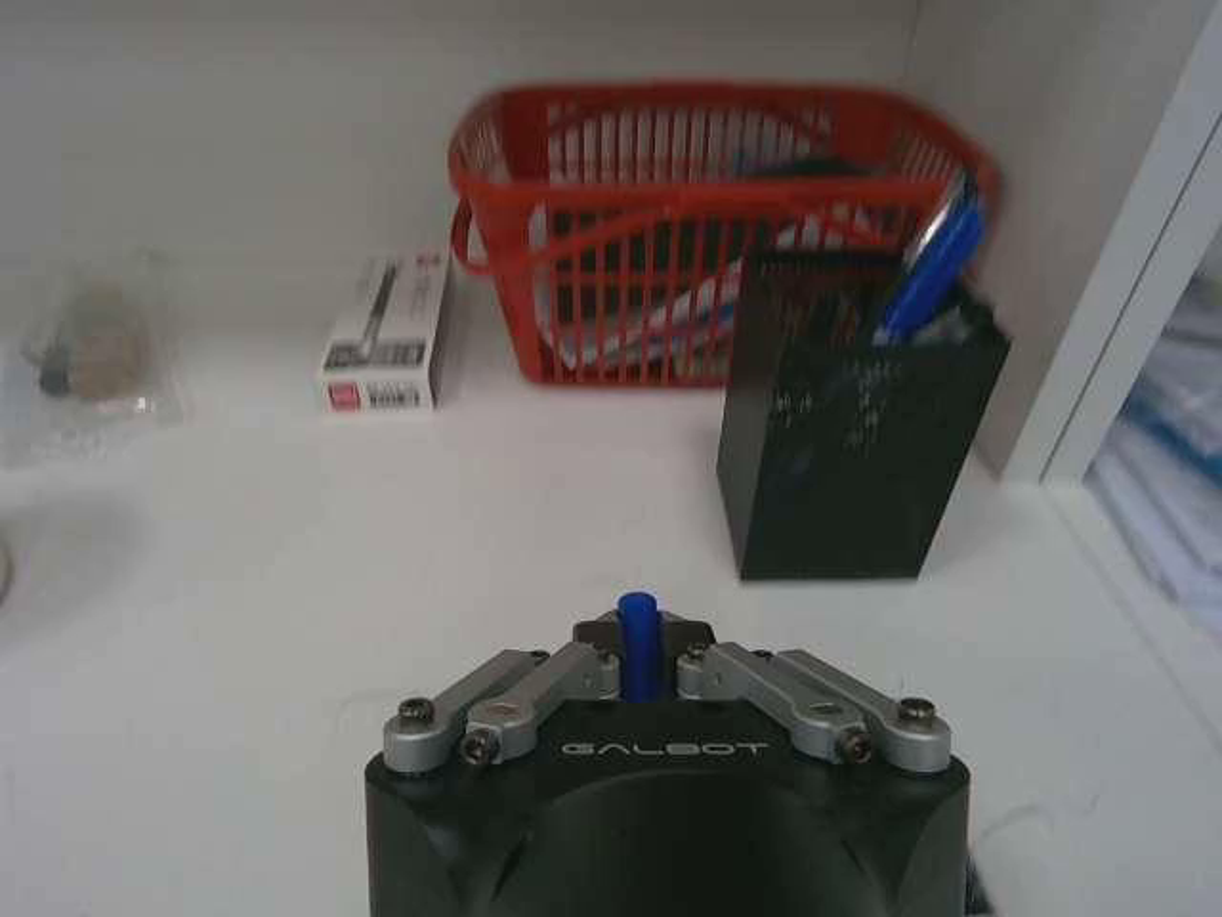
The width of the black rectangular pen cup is 3.6 inches.
